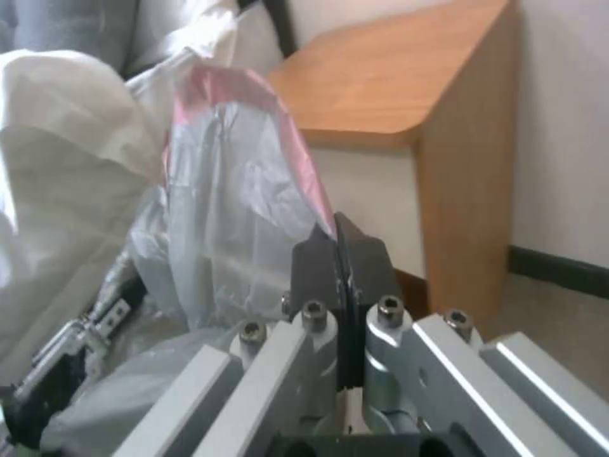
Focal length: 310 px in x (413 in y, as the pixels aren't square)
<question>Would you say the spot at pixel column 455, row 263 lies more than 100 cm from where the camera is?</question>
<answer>No.</answer>
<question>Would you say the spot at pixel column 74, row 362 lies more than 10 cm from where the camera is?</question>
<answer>Yes.</answer>
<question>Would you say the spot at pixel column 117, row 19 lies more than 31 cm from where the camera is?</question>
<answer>Yes.</answer>
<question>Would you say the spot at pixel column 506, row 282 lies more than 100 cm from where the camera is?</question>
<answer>No.</answer>
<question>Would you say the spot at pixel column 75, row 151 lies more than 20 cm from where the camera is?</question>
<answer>Yes.</answer>
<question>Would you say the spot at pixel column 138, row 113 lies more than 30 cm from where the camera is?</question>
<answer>Yes.</answer>
